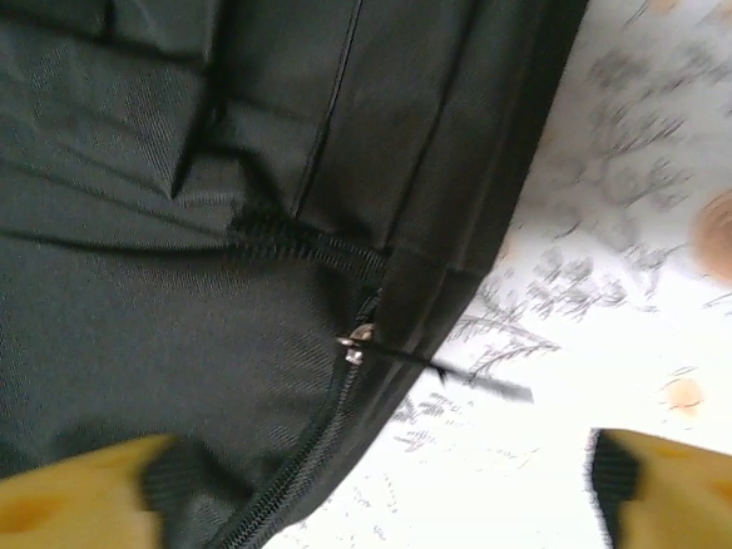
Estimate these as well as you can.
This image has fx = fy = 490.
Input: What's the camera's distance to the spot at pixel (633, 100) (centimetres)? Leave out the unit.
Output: 20.0
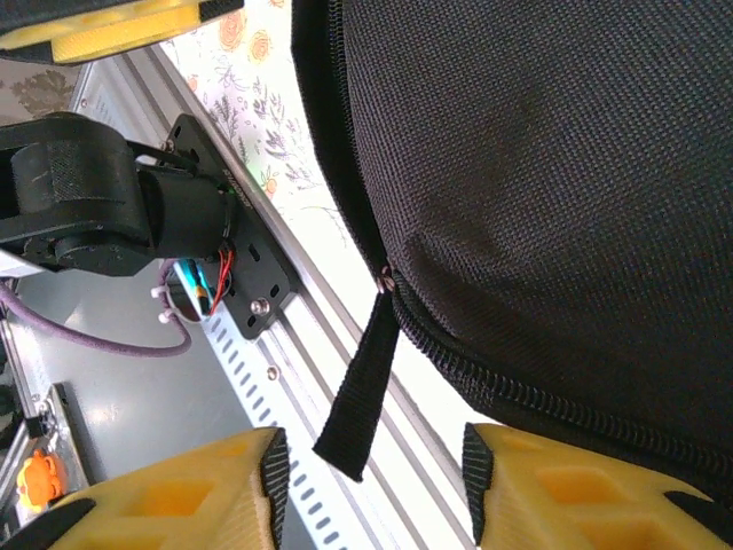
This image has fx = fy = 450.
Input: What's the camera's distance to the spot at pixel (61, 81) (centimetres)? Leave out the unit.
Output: 51.6
